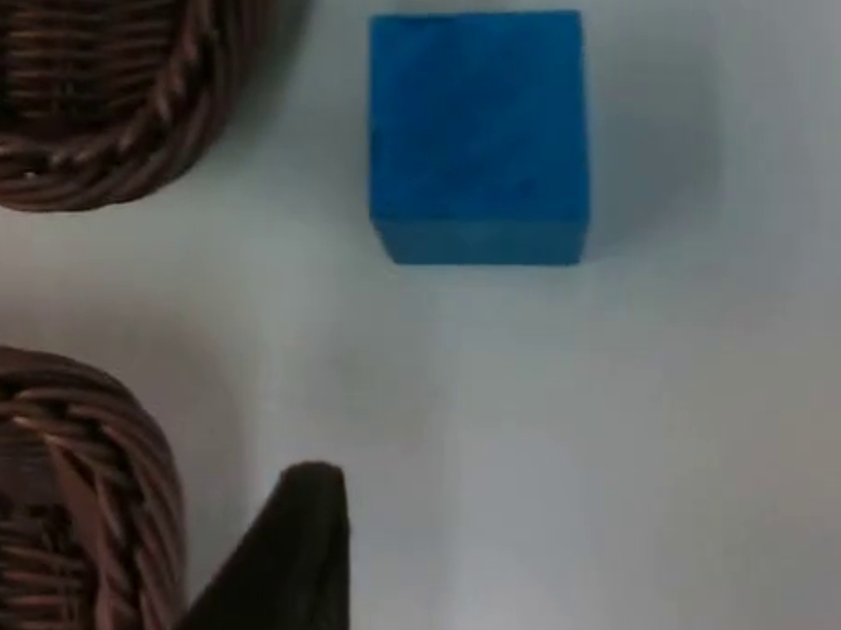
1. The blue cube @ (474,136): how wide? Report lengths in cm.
4.9 centimeters
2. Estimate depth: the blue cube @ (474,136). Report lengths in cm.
It's roughly 25.0 centimeters from the lens.
